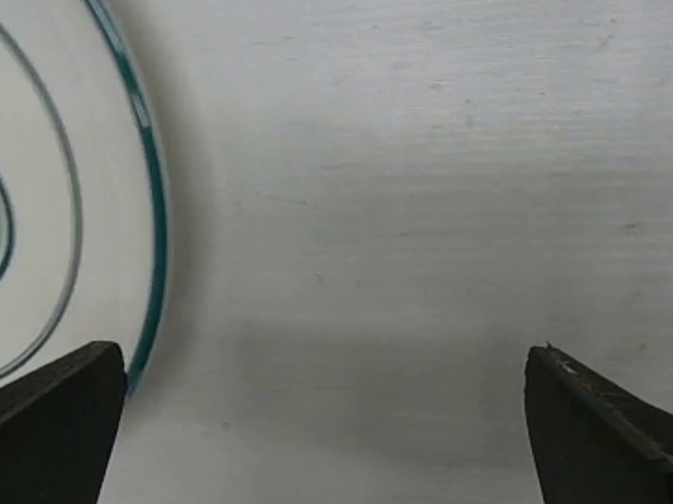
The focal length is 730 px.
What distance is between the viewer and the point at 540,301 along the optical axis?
0.189m

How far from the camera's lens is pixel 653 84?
0.168 meters

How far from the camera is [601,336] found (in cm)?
18.9

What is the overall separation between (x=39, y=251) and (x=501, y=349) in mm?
136

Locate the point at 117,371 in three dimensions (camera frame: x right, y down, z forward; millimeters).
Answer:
(-44, 24, 147)

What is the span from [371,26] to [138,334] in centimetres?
11.1

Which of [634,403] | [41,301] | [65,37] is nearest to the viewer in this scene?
[634,403]

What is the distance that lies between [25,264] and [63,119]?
4.7 cm

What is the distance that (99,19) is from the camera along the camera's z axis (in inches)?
7.48

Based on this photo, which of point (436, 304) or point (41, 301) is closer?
point (436, 304)

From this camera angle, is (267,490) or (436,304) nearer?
(436,304)

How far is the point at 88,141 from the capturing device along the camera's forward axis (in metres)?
0.201

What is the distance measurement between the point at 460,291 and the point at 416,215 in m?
0.024

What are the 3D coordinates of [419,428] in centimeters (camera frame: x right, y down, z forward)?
(2.4, 5.1, 20.7)

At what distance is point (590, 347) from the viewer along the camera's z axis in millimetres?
190

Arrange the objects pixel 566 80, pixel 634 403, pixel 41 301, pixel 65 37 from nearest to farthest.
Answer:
pixel 634 403 < pixel 566 80 < pixel 65 37 < pixel 41 301

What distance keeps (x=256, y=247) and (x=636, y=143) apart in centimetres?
10.1

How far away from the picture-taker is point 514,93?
17.5cm

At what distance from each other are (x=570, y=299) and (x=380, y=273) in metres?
0.050

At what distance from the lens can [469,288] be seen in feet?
0.630

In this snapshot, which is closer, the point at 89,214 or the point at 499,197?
the point at 499,197

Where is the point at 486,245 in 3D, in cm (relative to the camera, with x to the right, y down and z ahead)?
(3.9, -0.2, 18.8)

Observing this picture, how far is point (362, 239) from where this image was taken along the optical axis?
0.637 ft
